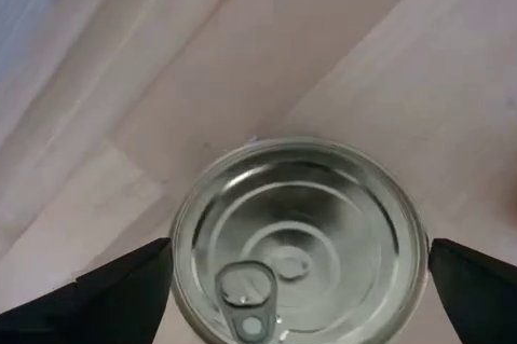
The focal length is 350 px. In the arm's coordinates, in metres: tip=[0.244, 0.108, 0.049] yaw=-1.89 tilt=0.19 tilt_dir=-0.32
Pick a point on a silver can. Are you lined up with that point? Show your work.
Silver can: at (299, 255)
Going straight down, the gripper lands at: (290, 230)
Offset right in the picture: about 0.003 m
Offset up in the picture: about -0.009 m
Picture right, in the arm's axes = (cos(yaw), sin(yaw)) = (cos(-1.89), sin(-1.89)) = (-0.314, -0.949)
Picture up, in the arm's axes = (-sin(yaw), cos(yaw)) = (0.949, -0.314)
Move = offset right * picture right + offset up * picture up = 0.003 * (-0.314, -0.949) + (-0.009) * (0.949, -0.314) = (-0.009, 0.000) m
New position = tip + move = (0.244, 0.108) + (-0.009, 0.000) = (0.235, 0.108) m
Distance to move = sqrt((-0.009)^2 + 0.000^2) = 0.009 m
Lined up (within 0.02 m)? 0.009 < 0.02, so yes
